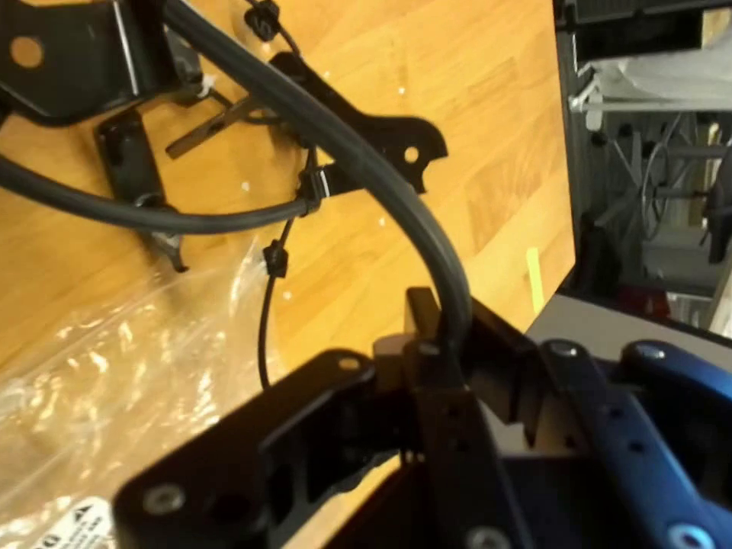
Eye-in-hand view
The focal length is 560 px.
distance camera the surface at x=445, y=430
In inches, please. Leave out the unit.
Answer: 3.6
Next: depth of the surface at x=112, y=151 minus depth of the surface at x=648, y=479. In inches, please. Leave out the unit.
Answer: 7.0
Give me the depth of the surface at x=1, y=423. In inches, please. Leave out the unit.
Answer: 9.4
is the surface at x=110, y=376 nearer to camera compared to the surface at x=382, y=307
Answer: yes
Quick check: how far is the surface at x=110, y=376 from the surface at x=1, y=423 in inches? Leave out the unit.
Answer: 1.9
